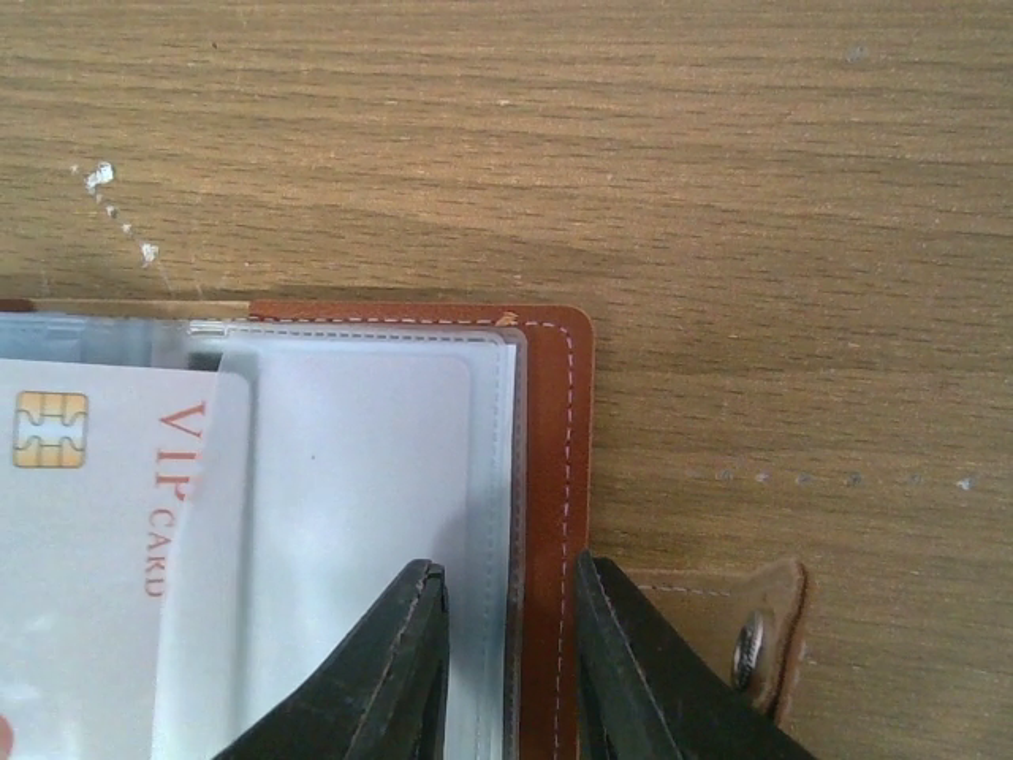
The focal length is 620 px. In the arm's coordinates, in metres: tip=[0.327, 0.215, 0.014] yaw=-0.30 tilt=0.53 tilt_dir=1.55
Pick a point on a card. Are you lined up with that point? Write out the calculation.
Card: at (103, 442)
Spot straight below the gripper: (512, 595)
Error right in the image ≈ -0.065 m
Error up in the image ≈ 0.025 m
Image right, in the arm's axes = (cos(yaw), sin(yaw)) = (cos(-0.30), sin(-0.30)) = (0.955, -0.296)
Image up, in the arm's axes = (-sin(yaw), cos(yaw)) = (0.296, 0.955)
Move = error right × image right + error up × image up = -0.065 × (0.955, -0.296) + 0.025 × (0.296, 0.955) = (-0.055, 0.043) m
Target = tip + move = (0.327, 0.215) + (-0.055, 0.043) = (0.272, 0.258) m
Length of the move = √((-0.055)² + 0.043²) = 0.070 m
Lined up (within 0.02 m)? 0.070 ≥ 0.02, so no
